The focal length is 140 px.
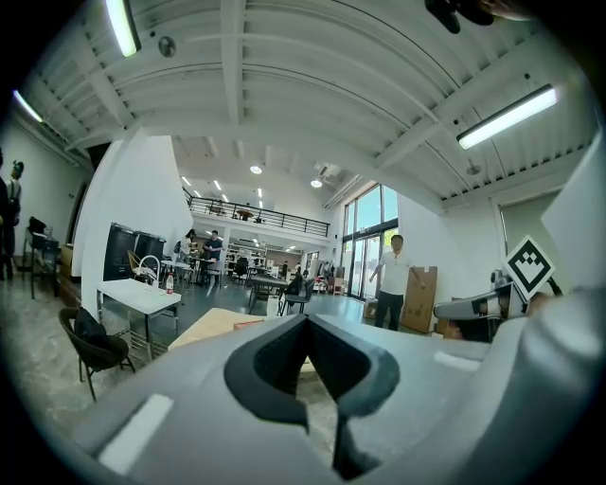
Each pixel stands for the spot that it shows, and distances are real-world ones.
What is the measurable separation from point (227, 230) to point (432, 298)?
7037 mm

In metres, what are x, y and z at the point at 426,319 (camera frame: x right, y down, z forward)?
(2.256, 1.396, 2.015)

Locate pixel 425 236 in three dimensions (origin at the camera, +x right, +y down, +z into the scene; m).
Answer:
(2.595, -0.184, 2.564)

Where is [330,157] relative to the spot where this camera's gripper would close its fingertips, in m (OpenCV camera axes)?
(0.306, -1.122, 1.474)

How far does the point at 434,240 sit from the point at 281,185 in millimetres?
6257

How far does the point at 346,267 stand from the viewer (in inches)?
228.94

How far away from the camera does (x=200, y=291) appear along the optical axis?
281.5cm

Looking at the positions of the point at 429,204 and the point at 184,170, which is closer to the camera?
the point at 429,204

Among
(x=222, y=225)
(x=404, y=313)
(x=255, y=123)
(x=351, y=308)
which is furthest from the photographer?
(x=222, y=225)

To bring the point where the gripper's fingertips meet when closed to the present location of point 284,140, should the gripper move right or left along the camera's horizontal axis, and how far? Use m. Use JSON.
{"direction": "left", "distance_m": 0.244}

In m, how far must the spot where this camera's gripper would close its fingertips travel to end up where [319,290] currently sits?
5.76

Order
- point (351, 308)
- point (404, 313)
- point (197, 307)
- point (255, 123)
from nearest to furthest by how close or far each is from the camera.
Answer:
point (255, 123) → point (197, 307) → point (404, 313) → point (351, 308)

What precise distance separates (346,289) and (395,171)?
15.639 ft

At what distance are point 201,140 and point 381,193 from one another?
308.37 inches

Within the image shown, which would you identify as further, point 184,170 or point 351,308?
point 184,170

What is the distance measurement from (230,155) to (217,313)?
763.0 centimetres

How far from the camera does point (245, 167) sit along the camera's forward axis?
6271mm

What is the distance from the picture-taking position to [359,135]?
1.43 metres

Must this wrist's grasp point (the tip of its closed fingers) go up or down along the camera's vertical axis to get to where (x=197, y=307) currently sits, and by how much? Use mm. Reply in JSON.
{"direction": "down", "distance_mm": 994}

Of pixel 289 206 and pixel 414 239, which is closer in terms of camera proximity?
pixel 414 239

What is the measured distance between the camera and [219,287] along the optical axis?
362.0 centimetres

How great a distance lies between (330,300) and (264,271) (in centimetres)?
236.1

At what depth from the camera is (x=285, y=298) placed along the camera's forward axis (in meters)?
2.24

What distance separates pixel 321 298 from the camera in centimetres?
451.1

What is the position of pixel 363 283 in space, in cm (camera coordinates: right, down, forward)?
(204.8, 137.9, 479.0)

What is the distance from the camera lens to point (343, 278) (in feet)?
18.77

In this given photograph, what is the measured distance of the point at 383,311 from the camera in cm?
178.3
